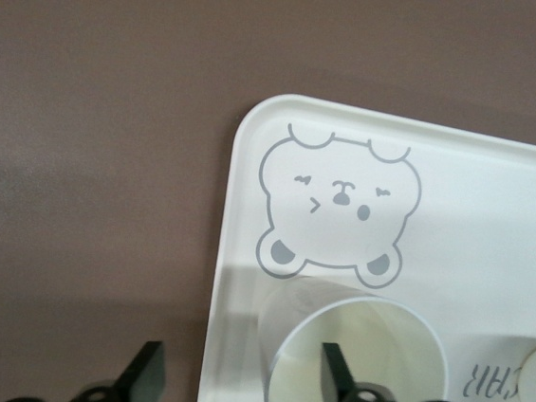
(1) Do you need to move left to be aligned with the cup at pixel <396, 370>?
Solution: no
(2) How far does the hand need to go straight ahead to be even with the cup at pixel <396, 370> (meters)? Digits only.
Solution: 0.022
